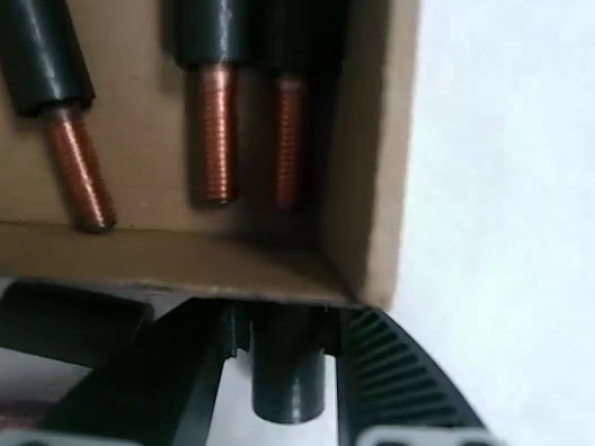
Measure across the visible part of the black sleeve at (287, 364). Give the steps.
Actual size ≈ 1.7 cm
Endpoints: (253, 364), (325, 365)
Size in the image = √((325 − 253)² + (365 − 364)²) = 72 px
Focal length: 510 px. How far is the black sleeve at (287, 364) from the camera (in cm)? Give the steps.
Distance = focal length × actual size / size in the image = 510 × 1.7 / 72 = 12.0 cm
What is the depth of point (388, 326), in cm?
11.2
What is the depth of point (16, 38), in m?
0.10
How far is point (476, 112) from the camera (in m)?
0.12
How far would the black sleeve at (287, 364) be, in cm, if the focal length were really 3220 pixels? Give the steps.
Distance = focal length × actual size / size in the image = 3220 × 1.7 / 72 = 76.0 cm
